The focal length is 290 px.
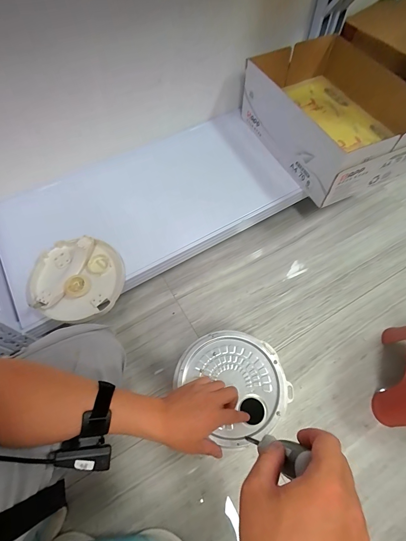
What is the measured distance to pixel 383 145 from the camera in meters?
0.648

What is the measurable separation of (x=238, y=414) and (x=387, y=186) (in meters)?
0.941

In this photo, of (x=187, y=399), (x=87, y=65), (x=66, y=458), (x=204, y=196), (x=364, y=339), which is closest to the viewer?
(x=66, y=458)

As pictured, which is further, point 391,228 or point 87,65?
point 391,228

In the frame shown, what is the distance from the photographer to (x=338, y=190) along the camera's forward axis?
0.732 meters

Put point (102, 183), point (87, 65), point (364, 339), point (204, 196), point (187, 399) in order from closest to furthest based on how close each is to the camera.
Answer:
point (187, 399) < point (87, 65) < point (364, 339) < point (102, 183) < point (204, 196)

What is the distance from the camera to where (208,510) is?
0.579 m

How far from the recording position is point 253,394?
20.10 inches

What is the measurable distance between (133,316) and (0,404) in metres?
0.453

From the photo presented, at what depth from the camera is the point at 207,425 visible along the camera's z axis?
423 mm

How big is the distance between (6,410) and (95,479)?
40.1 cm

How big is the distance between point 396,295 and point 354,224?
0.252 meters

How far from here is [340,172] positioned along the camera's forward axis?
2.175 ft

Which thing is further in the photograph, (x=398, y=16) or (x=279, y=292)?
(x=398, y=16)

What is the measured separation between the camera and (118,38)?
529 millimetres

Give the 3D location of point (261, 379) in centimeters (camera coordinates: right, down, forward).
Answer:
(10.7, 19.8, 52.4)

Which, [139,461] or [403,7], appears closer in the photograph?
[139,461]

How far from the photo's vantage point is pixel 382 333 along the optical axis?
29.55 inches

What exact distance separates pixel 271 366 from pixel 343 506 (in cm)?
32.9

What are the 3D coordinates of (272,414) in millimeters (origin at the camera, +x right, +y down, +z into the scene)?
(119, 245, 492)

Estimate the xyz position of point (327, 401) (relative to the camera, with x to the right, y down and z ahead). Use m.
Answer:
(0.292, 0.306, 0.676)

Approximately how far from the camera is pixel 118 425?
0.394m

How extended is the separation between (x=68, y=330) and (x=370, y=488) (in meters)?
0.682
